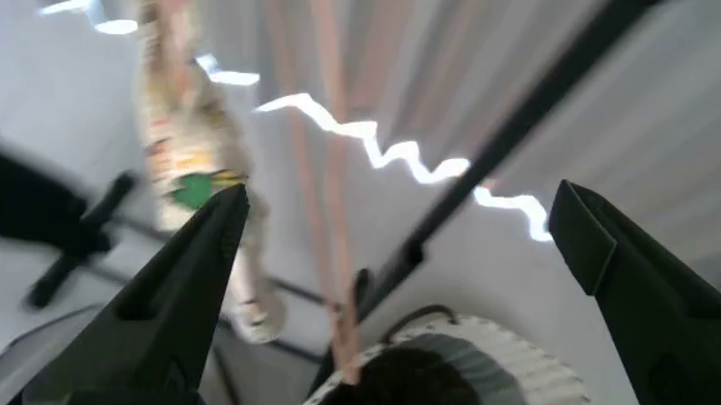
Checking the surface at (x=618, y=78) against the surface at (x=525, y=178), the one with less depth is the surface at (x=618, y=78).
The scene depth at the surface at (x=493, y=106) is 41.6 inches.
As the crow flies, the surface at (x=673, y=82) to the surface at (x=493, y=106) is 15.3 inches.
